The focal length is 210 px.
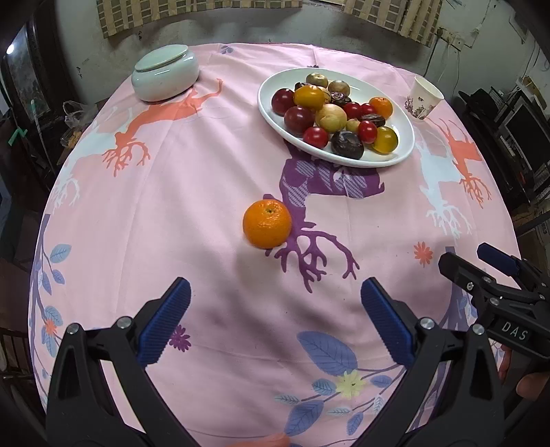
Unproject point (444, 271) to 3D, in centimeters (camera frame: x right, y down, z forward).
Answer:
(12.8, 4.0, 11.7)

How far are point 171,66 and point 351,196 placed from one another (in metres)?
0.362

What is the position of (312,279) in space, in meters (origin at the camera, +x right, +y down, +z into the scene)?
(0.037, 0.060, 0.200)

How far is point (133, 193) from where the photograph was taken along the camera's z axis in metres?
0.223

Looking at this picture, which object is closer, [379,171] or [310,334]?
[310,334]

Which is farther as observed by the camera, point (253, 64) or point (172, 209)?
point (253, 64)

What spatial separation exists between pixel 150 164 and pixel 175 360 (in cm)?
23.9

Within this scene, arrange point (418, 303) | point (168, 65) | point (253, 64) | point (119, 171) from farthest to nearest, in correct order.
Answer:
1. point (253, 64)
2. point (168, 65)
3. point (119, 171)
4. point (418, 303)

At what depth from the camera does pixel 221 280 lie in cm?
19.3

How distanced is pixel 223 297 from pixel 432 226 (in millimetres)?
280

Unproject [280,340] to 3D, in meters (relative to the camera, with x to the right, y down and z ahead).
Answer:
(0.005, 0.113, 0.173)

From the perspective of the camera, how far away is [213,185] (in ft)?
0.773

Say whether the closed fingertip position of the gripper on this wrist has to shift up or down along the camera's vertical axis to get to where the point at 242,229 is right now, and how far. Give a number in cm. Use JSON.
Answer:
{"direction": "up", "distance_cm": 2.3}

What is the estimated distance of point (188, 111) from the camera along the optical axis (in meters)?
0.292

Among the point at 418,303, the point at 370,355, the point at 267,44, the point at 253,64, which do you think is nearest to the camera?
the point at 370,355

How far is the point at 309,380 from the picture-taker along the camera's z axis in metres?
0.154

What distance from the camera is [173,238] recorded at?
20.6 centimetres

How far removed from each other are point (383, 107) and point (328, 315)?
328 mm

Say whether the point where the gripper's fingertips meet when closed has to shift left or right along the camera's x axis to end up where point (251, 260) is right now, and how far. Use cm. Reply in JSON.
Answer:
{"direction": "left", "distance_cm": 2.3}

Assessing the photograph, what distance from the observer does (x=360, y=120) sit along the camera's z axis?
10.43 inches

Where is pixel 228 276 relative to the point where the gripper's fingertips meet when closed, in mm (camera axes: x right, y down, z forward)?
(-44, 21, 65)

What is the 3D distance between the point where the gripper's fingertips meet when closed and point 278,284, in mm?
72

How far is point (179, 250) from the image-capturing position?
7.93 inches

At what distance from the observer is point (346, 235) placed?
0.221 m

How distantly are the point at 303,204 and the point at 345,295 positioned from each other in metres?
0.108

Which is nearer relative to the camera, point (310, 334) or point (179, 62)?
point (310, 334)

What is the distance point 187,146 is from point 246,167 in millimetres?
92
